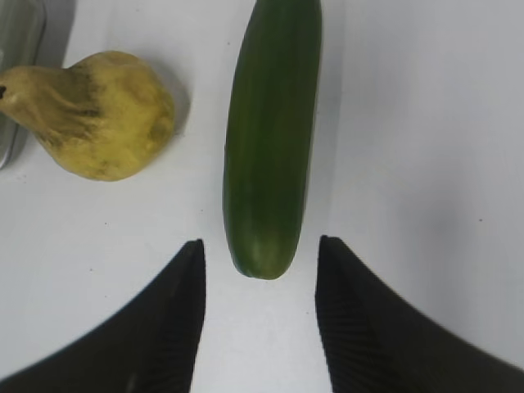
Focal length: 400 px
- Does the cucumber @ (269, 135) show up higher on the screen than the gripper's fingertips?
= yes
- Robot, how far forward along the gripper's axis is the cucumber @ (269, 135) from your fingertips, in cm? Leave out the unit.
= 10
